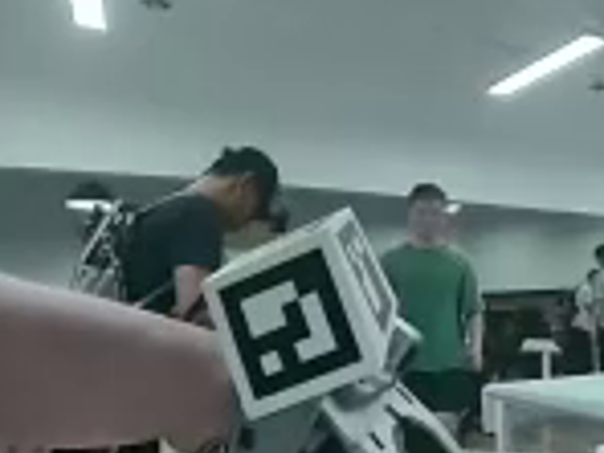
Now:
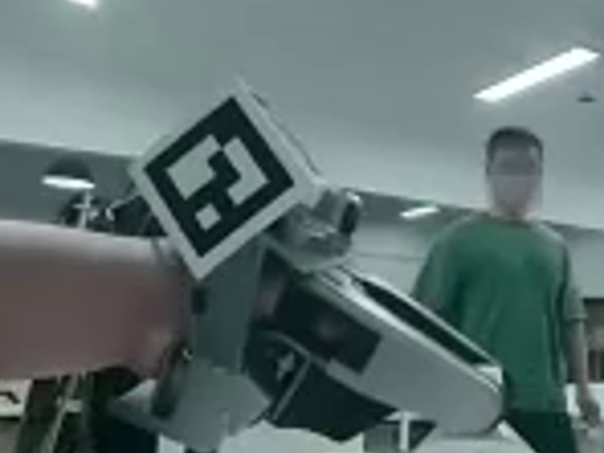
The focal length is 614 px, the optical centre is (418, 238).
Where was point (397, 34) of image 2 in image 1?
[406, 36]
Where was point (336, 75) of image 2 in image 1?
[348, 81]
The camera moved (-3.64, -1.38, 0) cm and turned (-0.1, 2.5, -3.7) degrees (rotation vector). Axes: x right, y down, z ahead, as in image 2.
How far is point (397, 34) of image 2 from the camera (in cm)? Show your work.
Match in image 1: (406, 36)
Lens distortion: small
Corrected for the turn = (406, 36) rotated by (0.1, -2.5, 3.7) degrees = (392, 33)
Shift in x = 392 − 397 = -5 px, too small to triangulate
Depth ≈ 557.4 cm
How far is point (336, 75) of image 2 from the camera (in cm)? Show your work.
Match in image 1: (348, 81)
Lens distortion: small
Corrected for the turn = (348, 81) rotated by (0.1, -2.5, 3.7) degrees = (331, 74)
Shift in x = 331 − 336 = -5 px, too small to triangulate
Depth ≈ 536.2 cm
